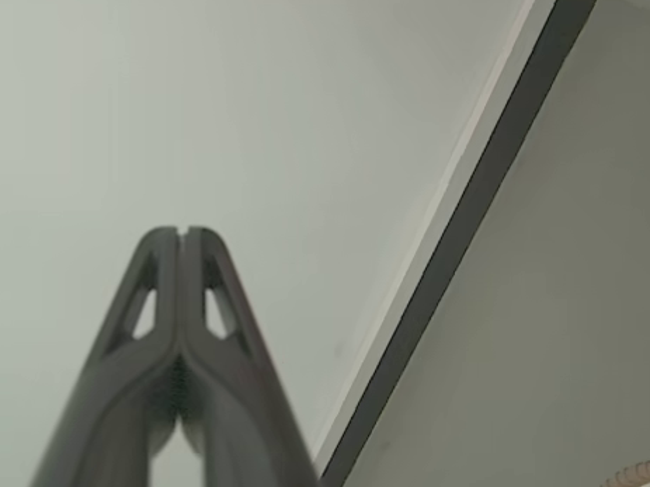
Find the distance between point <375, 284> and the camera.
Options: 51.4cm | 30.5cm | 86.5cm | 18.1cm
86.5cm
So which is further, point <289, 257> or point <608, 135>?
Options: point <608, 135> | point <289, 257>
point <289, 257>
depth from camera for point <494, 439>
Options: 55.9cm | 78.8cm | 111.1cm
78.8cm
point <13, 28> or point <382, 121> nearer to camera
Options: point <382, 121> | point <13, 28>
point <13, 28>
